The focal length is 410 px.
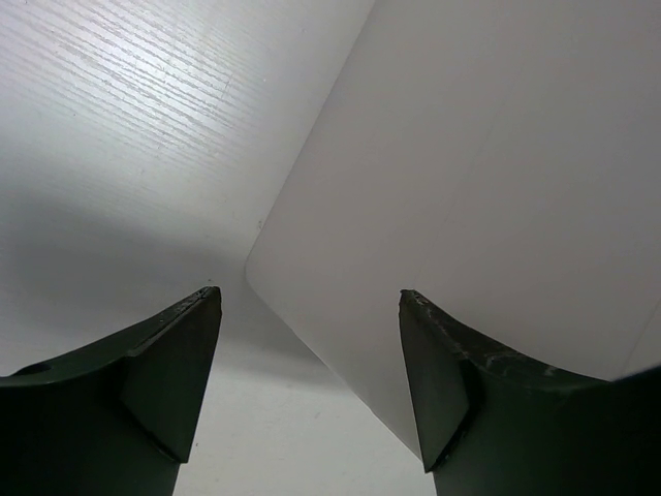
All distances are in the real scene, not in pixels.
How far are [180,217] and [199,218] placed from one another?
0.042 feet

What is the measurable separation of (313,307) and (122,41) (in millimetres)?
181

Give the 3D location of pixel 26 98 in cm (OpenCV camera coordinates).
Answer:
(-15.5, -8.0, 21.0)

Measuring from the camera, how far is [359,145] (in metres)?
0.231

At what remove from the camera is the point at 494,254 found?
14.7 centimetres

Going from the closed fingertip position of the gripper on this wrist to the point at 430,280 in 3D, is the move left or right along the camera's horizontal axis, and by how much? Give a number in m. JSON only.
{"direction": "right", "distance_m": 0.049}

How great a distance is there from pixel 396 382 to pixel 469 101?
124 mm

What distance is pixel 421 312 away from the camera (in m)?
0.117

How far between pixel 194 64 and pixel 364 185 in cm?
13.0

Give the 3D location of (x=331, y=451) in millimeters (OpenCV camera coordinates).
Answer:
(8, 195, 395)

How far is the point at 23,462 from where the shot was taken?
58 mm

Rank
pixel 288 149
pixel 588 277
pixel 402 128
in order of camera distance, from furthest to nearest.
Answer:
pixel 288 149, pixel 402 128, pixel 588 277

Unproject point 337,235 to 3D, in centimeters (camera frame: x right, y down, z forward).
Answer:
(0.8, -0.9, 22.1)

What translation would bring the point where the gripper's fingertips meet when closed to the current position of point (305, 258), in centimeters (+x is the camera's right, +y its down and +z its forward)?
(-0.5, -1.3, 8.9)

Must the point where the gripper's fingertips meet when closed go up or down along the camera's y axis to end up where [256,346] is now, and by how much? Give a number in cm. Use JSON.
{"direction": "down", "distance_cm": 5.8}

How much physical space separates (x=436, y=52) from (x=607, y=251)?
0.437 ft

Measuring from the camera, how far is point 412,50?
0.220 metres

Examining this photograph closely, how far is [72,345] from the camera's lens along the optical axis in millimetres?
254

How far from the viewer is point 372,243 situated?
0.197 m

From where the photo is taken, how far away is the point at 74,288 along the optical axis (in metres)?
0.245

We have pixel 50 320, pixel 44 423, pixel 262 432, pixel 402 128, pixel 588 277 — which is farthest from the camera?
pixel 262 432

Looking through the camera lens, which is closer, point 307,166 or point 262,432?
point 307,166

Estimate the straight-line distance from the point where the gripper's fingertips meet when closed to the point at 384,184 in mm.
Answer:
82

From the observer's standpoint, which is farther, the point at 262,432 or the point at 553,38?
the point at 262,432

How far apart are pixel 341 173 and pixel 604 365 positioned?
162 millimetres

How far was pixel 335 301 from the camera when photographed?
0.207 metres

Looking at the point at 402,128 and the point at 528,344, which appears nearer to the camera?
the point at 528,344
